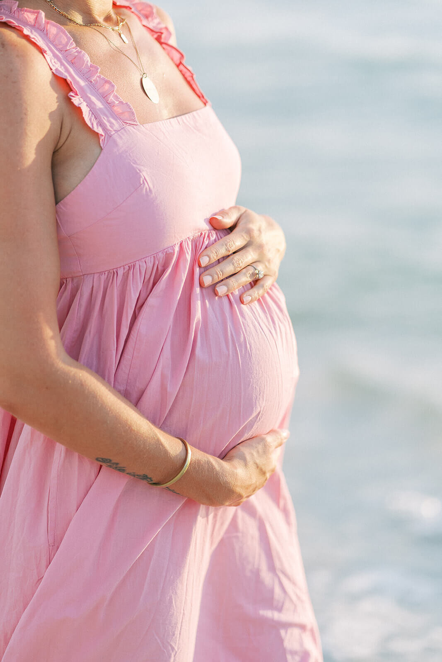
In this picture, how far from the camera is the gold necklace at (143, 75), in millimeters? roughly 1325 mm
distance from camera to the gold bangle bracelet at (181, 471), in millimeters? roughly 1227 mm
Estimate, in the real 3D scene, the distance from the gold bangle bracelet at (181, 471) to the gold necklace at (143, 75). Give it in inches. roughly 18.6 in
